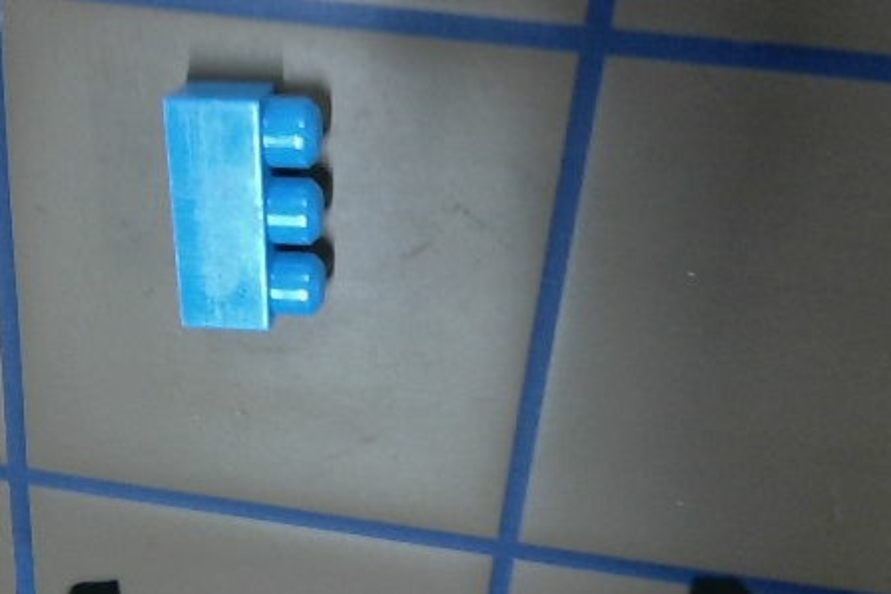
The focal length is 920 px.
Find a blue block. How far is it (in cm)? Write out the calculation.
Pixel: (234, 134)
Opposite edges: (242, 85), (248, 330)
Size in the image = √((248 − 242)² + (330 − 85)²) = 245 px
True size ≈ 9.8 cm
Distance from the camera = focal length × true size / size in the image = 920 × 9.8 / 245 = 36.8 cm
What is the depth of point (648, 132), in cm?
35.6
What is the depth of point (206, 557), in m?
0.464
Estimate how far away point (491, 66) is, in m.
0.355
